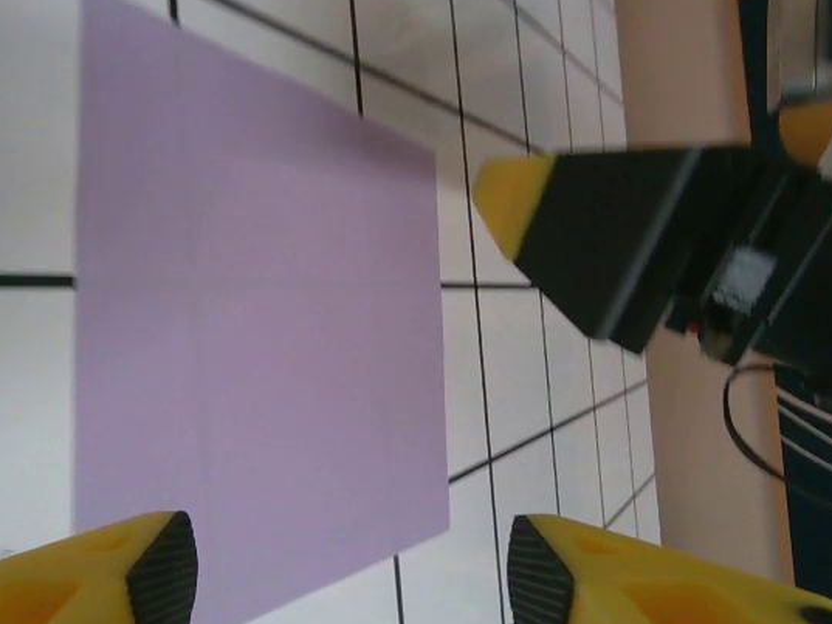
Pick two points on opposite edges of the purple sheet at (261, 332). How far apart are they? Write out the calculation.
Real span ≈ 19.4 cm
Opposite edges: (260, 615), (263, 70)
Span in the image = √((263 - 260)² + (615 - 70)²) = 545 px
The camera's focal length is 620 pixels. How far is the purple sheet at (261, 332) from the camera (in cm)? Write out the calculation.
Depth = focal length × real span / span in the image = 620 × 19.4 / 545 = 22.1 cm
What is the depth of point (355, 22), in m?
0.276
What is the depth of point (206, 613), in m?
0.190
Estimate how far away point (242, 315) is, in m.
0.211
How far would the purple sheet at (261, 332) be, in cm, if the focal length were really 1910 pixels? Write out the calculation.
Depth = focal length × real span / span in the image = 1910 × 19.4 / 545 = 68.0 cm
